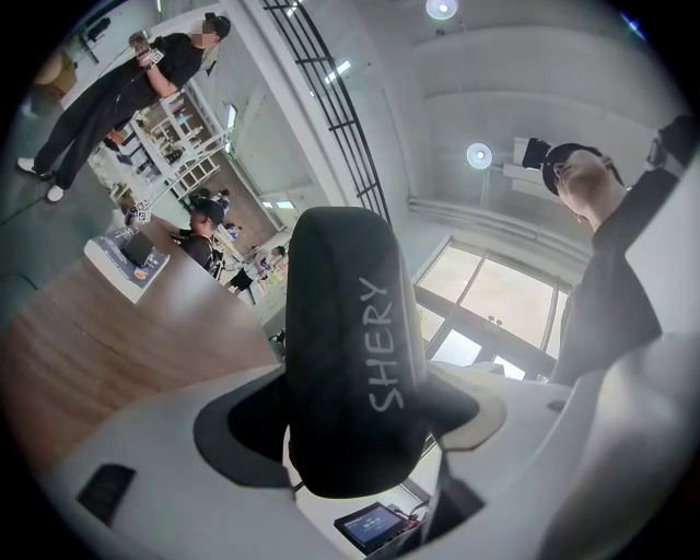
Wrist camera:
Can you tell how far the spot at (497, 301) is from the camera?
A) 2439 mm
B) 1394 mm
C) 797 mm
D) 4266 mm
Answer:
A) 2439 mm
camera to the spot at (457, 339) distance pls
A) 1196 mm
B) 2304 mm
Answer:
B) 2304 mm
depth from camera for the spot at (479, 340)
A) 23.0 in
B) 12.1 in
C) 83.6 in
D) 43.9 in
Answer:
C) 83.6 in
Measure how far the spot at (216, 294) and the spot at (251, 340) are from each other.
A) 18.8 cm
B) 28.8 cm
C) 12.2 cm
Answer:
B) 28.8 cm
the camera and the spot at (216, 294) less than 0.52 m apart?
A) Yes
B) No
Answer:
B) No
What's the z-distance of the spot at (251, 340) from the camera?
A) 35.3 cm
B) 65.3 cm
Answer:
B) 65.3 cm
